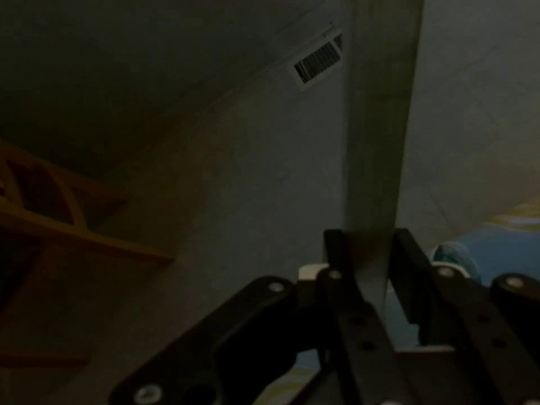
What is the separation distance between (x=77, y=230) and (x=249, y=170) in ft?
1.75

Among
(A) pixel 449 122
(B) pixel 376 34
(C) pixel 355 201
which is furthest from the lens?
(A) pixel 449 122

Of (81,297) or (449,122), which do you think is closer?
(449,122)

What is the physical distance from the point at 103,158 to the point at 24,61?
1.508ft

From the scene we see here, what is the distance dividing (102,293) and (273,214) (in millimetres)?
665

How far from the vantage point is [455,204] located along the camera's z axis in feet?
3.31

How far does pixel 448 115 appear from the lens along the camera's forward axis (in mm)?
1096

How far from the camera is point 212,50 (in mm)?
1351

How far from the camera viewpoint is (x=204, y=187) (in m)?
1.41

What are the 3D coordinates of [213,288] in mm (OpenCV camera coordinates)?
(-169, 259, 1255)

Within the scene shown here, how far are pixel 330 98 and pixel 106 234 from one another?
3.033 ft

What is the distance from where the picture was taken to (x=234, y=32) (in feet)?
4.37

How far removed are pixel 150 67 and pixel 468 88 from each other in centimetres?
94.3

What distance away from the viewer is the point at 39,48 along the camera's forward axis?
1129 mm

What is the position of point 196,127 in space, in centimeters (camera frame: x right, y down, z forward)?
(-26.5, -27.0, 151.7)

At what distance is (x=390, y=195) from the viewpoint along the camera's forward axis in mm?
146

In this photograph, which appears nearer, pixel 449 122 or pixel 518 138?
pixel 518 138

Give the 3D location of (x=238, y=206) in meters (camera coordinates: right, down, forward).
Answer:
(-0.098, 0.012, 1.318)

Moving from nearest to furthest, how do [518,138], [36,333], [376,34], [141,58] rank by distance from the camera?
[376,34] < [518,138] < [141,58] < [36,333]

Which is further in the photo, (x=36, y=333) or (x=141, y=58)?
(x=36, y=333)

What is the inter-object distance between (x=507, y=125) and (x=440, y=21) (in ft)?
1.31

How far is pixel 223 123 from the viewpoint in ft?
4.82

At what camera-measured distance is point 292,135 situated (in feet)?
4.33
